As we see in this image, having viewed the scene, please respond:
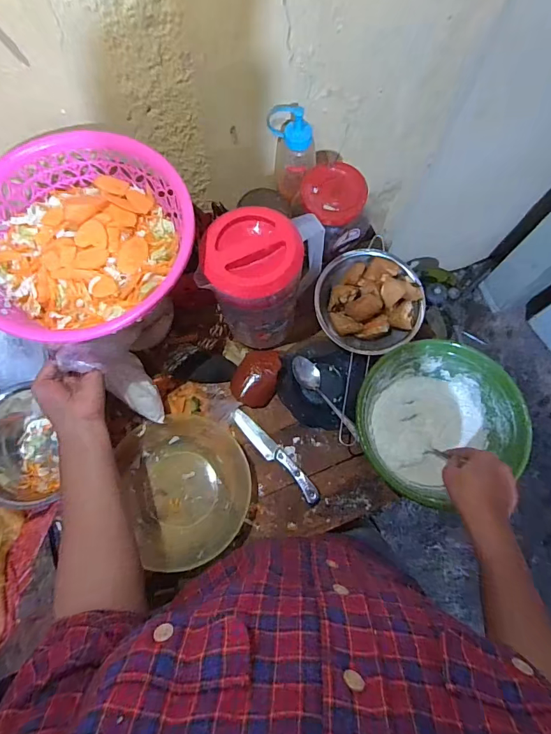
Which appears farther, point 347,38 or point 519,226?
point 519,226

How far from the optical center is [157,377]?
69.9cm

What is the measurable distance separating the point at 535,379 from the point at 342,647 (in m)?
1.607

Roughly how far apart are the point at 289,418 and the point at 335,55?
541 mm

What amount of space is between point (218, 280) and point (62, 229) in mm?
203

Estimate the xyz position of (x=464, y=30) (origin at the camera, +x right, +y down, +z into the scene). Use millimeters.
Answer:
(284, -506, 616)

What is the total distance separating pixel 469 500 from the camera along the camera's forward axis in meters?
0.485

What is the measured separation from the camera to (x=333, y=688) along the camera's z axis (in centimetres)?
23.0

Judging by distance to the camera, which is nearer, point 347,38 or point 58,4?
point 58,4

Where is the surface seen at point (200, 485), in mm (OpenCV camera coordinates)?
(-116, 184, 633)

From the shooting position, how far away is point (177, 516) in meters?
0.618

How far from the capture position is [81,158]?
1.706 feet

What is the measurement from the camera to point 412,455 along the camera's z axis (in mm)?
646

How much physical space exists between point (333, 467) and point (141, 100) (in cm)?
58.7

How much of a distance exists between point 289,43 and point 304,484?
615mm

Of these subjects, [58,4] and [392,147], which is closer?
[58,4]

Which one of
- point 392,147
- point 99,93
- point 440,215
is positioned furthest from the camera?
point 440,215

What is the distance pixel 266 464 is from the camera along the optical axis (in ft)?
2.148

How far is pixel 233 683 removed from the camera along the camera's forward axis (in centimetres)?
23.5

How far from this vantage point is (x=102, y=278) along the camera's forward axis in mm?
485

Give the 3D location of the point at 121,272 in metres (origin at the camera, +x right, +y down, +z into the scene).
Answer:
(-0.186, -0.114, 0.495)

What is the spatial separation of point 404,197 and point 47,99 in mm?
769

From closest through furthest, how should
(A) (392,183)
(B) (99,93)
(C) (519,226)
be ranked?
(B) (99,93) → (A) (392,183) → (C) (519,226)
